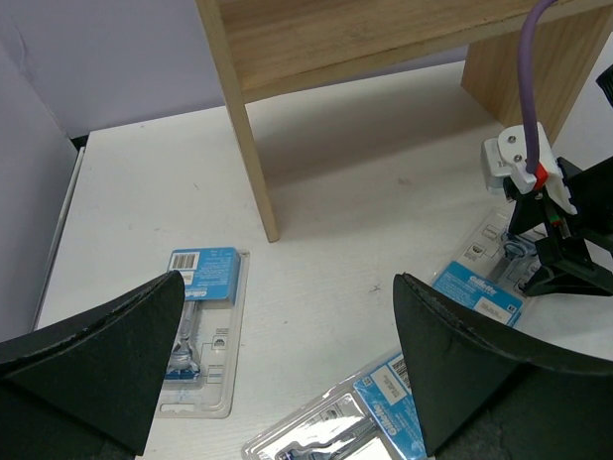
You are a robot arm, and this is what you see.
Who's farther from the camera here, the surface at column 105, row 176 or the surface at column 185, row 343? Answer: the surface at column 105, row 176
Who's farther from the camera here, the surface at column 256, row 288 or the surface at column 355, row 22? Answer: the surface at column 256, row 288
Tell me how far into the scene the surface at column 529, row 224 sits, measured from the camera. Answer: 41.0 cm
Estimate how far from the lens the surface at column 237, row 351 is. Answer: 41.1 cm
